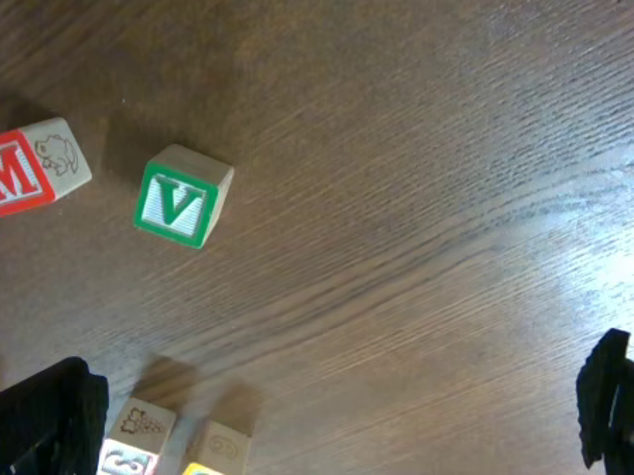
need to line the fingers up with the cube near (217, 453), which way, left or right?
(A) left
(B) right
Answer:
(A)
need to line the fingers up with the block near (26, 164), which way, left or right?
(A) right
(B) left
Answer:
(B)
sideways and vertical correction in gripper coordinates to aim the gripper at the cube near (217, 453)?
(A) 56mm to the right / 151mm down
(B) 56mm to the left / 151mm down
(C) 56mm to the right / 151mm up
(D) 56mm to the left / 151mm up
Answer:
(B)
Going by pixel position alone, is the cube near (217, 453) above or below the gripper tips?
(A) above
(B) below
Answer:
(B)
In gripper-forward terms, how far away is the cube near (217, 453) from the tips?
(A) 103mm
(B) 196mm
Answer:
(A)
